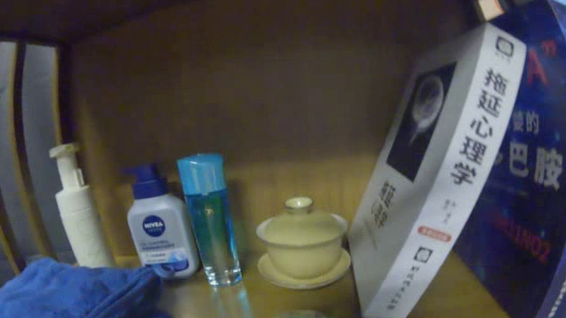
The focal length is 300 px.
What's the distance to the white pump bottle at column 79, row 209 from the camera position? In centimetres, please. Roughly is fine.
26
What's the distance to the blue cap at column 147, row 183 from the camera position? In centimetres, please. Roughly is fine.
27
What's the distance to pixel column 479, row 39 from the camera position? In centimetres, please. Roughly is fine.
15
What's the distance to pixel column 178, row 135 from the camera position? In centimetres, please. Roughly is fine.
33
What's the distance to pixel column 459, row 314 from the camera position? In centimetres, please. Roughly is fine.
17
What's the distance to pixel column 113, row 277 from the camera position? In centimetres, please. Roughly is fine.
19
